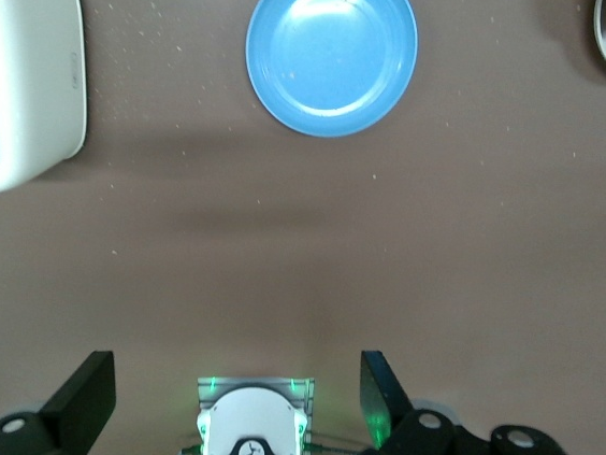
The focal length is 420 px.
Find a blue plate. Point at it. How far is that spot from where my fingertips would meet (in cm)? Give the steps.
Where the fingertips would meet: pixel (239, 359), depth ~ 16.4 cm
Blue plate: pixel (332, 40), depth ~ 48.9 cm
Forward = object depth - fingertip depth = 48.9 - 16.4 = 32.5 cm
Right of the fingertips ~ 8.9 cm
Down from the fingertips ~ -25.2 cm
Distance = sqrt(forward**2 + right**2 + down**2) = sqrt(32.5**2 + 8.9**2 + (-25.2)**2) = 42.1 cm
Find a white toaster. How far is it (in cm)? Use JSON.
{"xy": [2, 59], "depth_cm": 34.4}
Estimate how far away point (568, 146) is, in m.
0.556
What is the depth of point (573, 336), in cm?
67.7
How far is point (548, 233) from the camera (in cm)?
60.5
